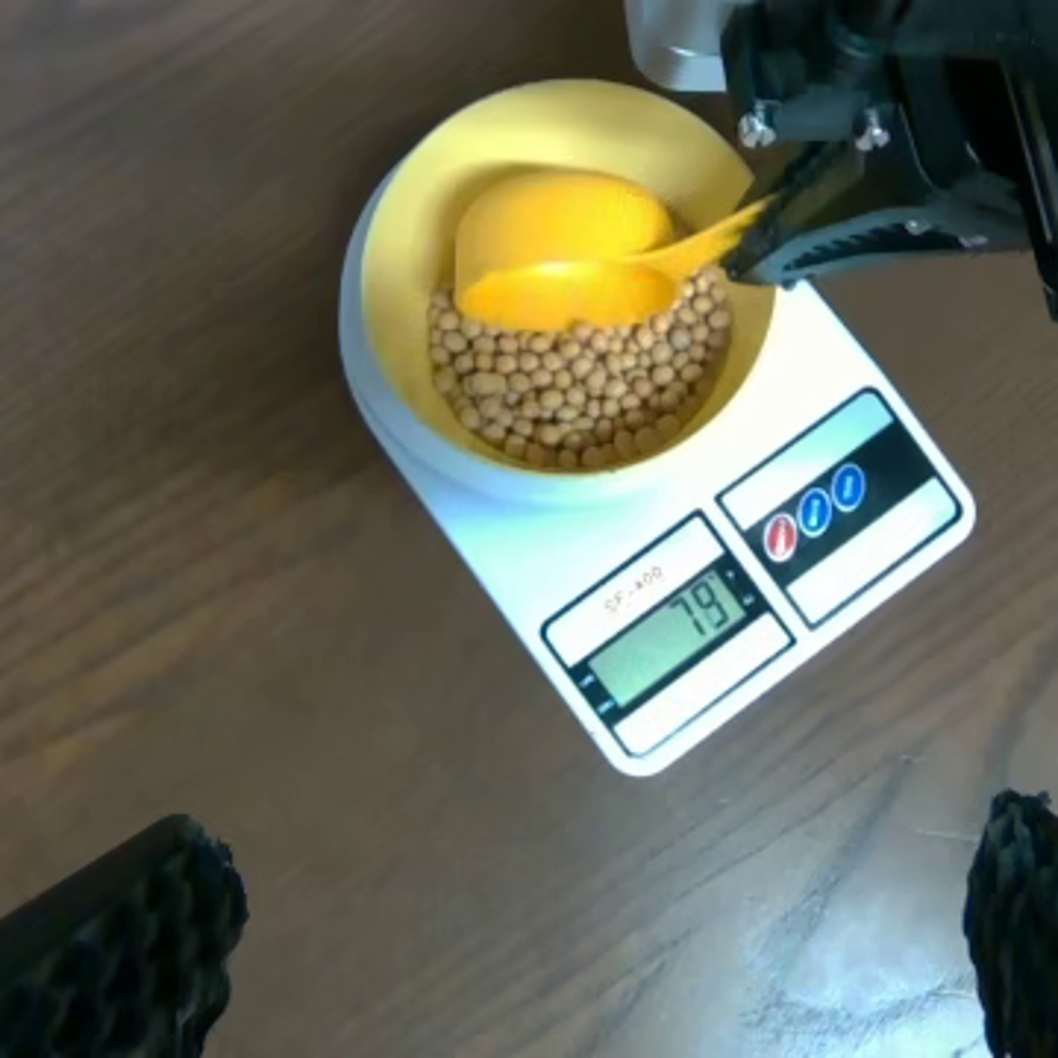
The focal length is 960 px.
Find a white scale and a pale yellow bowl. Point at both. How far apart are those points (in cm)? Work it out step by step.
White scale: pixel (671, 592), depth ≈ 31.7 cm
Pale yellow bowl: pixel (601, 127), depth ≈ 29.1 cm
Gap in the image plane ≈ 14.5 cm
Depth gap = 31.7 - 29.1 = 2.6 cm
Straight-line distance = sqrt(gap in the image plane^2 + depth gap^2) = sqrt(14.5^2 + 2.6^2) = 14.7 cm
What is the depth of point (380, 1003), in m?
0.317
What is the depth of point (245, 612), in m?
0.339
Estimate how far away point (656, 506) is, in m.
0.319
